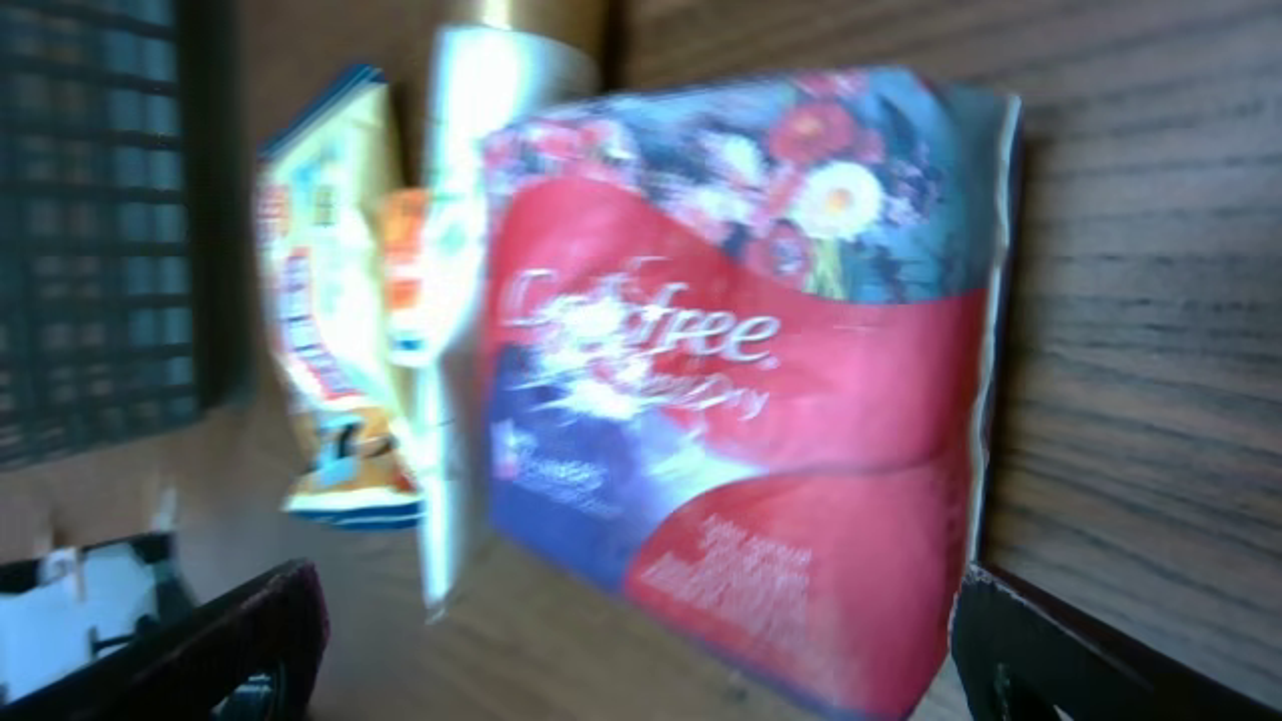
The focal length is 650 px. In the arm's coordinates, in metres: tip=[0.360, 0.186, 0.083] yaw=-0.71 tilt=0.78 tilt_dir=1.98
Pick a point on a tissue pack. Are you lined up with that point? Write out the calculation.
Tissue pack: pixel (740, 379)
Where the gripper would land, going straight down: (768, 525)
Error right in the image ≈ -0.006 m
Error up in the image ≈ 0.027 m
Image right, in the arm's axes = (cos(yaw), sin(yaw)) = (cos(-0.71), sin(-0.71)) = (0.758, -0.652)
Image up, in the arm's axes = (-sin(yaw), cos(yaw)) = (0.652, 0.758)
Move = error right × image right + error up × image up = -0.006 × (0.758, -0.652) + 0.027 × (0.652, 0.758) = (0.013, 0.024) m
Target = tip + move = (0.360, 0.186) + (0.013, 0.024) = (0.373, 0.210) m
Distance to move = √(0.013² + 0.024²) = 0.027 m
Lined up (within 0.02 m)? 0.027 ≥ 0.02, so no
